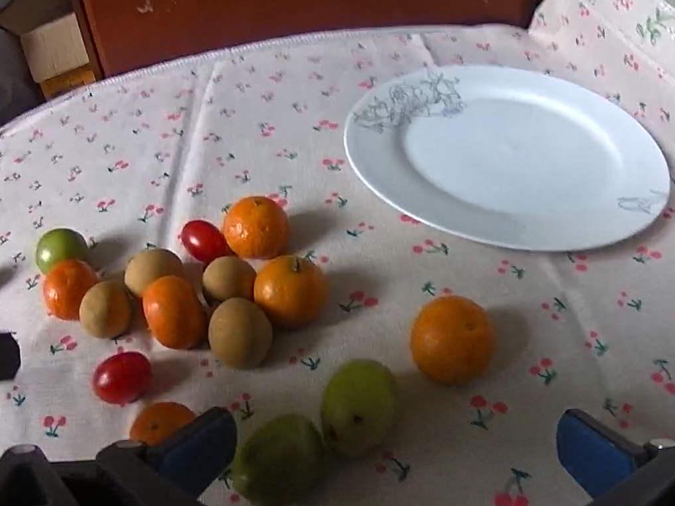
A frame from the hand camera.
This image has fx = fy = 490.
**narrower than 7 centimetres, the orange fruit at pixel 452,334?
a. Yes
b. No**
a.

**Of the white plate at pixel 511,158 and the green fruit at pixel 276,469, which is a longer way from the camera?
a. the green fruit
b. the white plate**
b.

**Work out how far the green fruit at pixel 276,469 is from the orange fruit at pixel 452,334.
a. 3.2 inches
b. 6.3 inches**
a.

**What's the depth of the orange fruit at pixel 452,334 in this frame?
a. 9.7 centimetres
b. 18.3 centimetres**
b.

